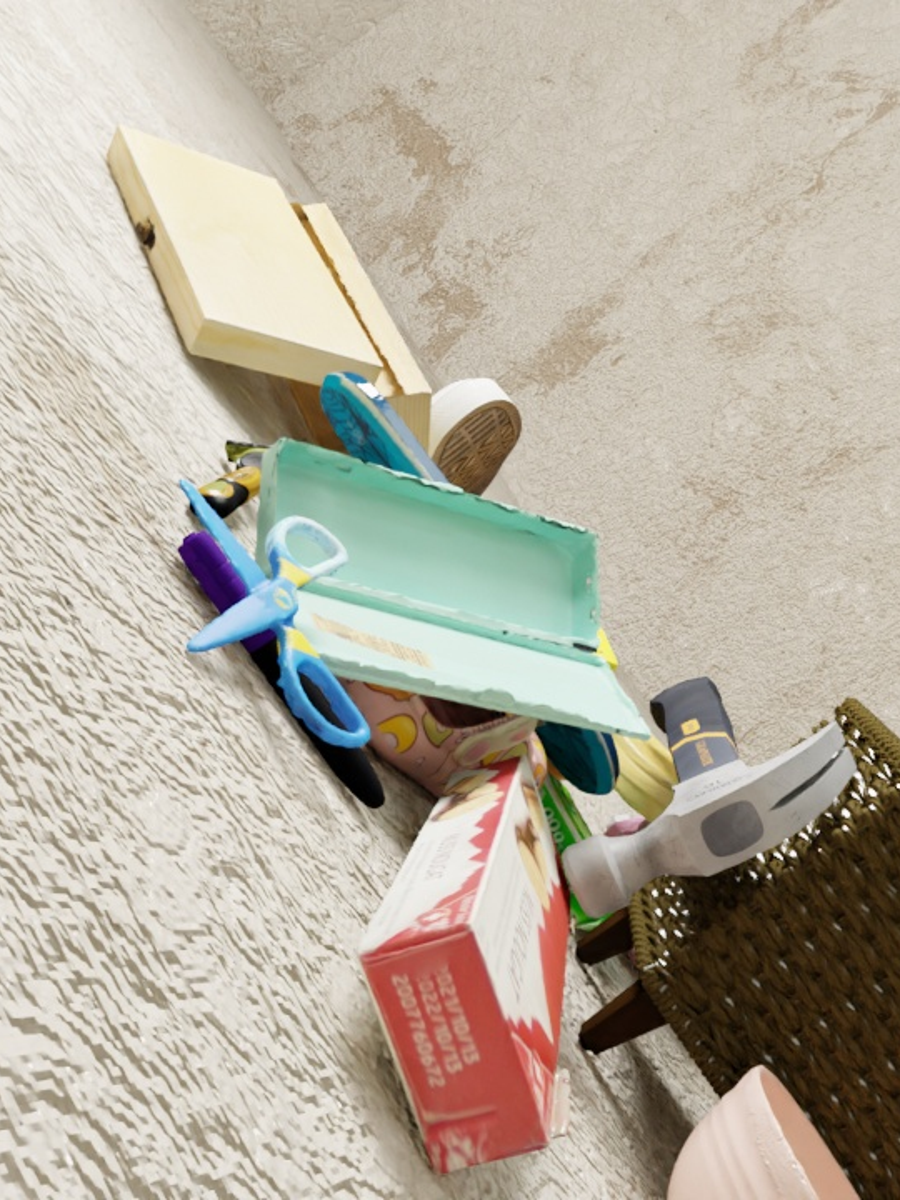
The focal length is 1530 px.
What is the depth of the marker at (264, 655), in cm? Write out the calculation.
Edge pixels: (187, 534), (377, 807)
Actual size across the line of sight ~ 13.3 cm
Apparent size = sqrt((377 - 187)**2 + (807 - 534)**2) = 333 px
Depth = focal length * actual size / apparent size = 1530 * 13.3 / 333 = 61.1 cm
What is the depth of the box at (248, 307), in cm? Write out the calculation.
Edge pixels: (116, 132), (428, 437)
Actual size across the line of sight ~ 29.0 cm
Apparent size = sqrt((428 - 116)**2 + (437 - 132)**2) = 436 px
Depth = focal length * actual size / apparent size = 1530 * 29.0 / 436 = 101.8 cm
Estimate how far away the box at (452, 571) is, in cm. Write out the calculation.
Edge pixels: (266, 452), (648, 732)
Actual size across the line of sight ~ 22.0 cm
Apparent size = sqrt((648 - 266)**2 + (732 - 452)**2) = 474 px
Depth = focal length * actual size / apparent size = 1530 * 22.0 / 474 = 71.0 cm
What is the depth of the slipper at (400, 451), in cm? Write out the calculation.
Edge pixels: (341, 374), (609, 791)
Actual size across the line of sight ~ 27.9 cm
Apparent size = sqrt((609 - 341)**2 + (791 - 374)**2) = 496 px
Depth = focal length * actual size / apparent size = 1530 * 27.9 / 496 = 86.1 cm
